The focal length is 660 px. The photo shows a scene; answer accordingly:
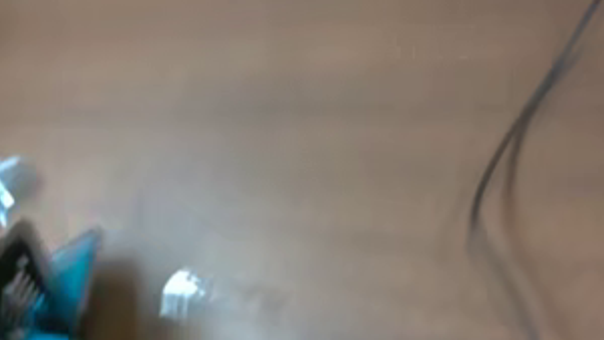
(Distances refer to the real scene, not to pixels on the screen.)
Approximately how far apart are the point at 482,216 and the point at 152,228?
0.230 meters

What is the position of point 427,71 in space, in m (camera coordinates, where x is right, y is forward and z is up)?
(0.087, 0.475, 0.070)

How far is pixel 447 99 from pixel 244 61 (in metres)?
0.185

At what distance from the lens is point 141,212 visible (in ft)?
1.603

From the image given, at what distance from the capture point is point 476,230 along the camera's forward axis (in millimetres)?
385

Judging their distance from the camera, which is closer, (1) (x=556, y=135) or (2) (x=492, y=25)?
(1) (x=556, y=135)

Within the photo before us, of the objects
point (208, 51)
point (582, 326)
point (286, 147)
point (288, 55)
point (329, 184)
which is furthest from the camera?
point (208, 51)

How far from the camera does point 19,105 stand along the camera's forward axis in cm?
64.8

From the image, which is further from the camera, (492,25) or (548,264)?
(492,25)

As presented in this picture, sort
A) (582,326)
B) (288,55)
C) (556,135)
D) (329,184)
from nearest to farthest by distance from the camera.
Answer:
(582,326)
(556,135)
(329,184)
(288,55)

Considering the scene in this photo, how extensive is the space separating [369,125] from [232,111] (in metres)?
0.120

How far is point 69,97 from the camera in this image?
62.3 cm

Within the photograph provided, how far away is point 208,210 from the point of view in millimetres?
467

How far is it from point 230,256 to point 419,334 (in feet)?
0.451

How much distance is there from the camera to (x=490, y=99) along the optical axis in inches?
17.32

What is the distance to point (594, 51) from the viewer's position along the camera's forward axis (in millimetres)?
435

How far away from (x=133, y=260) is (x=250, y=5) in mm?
272

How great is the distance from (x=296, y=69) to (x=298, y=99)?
35mm

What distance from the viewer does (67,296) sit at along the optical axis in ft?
1.319

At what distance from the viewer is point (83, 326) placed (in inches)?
17.29

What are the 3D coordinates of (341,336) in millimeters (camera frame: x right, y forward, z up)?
(21, 371, -94)

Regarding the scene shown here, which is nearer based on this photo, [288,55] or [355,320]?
[355,320]

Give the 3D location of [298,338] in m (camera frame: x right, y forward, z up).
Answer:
(-0.003, 0.380, -0.098)
